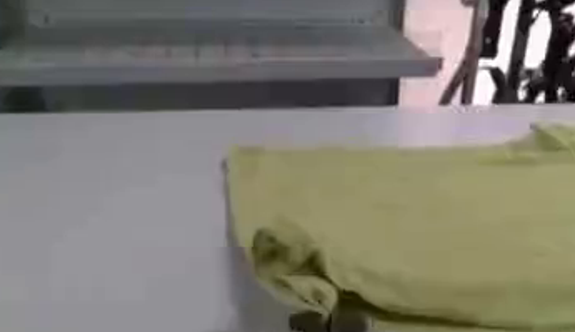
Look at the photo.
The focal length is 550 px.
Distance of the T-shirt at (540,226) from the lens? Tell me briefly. 35.6 cm or so.
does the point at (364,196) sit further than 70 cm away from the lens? no
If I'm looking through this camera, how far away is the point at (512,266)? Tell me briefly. About 31.1 cm from the camera.
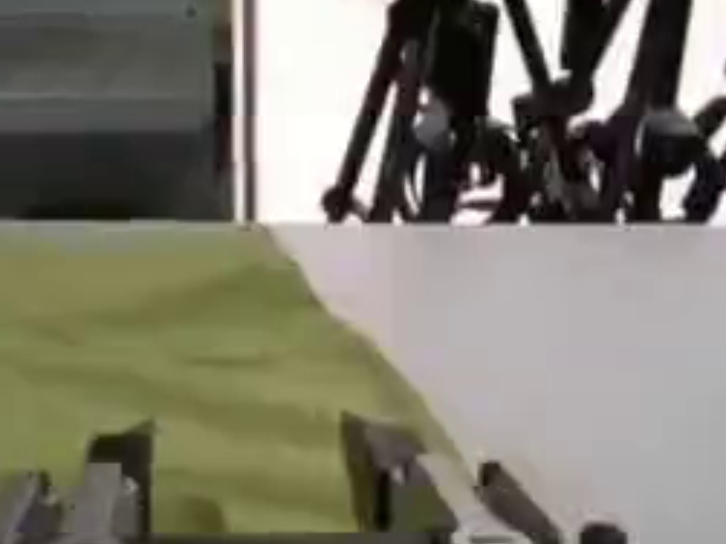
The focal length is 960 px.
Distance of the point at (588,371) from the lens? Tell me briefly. 37.9 cm or so.
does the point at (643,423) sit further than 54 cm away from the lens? no
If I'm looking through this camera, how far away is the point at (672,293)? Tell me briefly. About 44.3 cm from the camera.
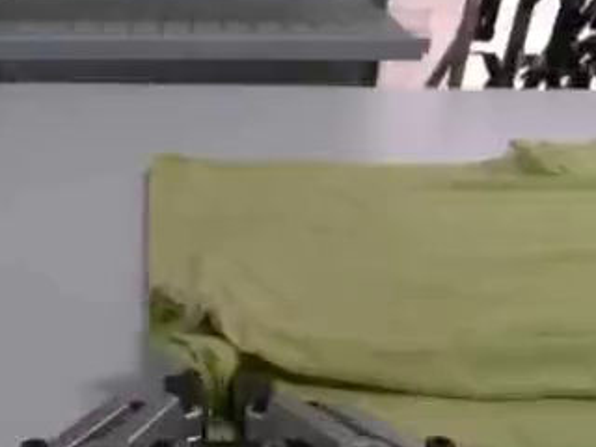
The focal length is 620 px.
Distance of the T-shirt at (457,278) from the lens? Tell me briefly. 36.2 cm or so.
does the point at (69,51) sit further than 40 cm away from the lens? yes
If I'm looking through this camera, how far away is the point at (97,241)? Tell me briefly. About 36.4 cm from the camera.
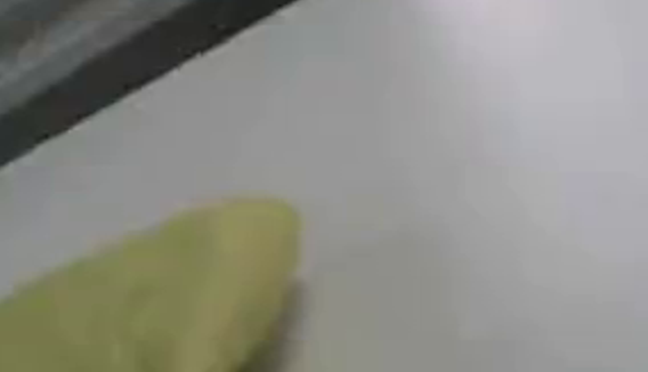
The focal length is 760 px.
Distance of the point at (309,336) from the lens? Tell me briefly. 26.0 cm or so.
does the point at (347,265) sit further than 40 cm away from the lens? no
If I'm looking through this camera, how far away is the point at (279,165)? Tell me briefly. About 35.5 cm from the camera.
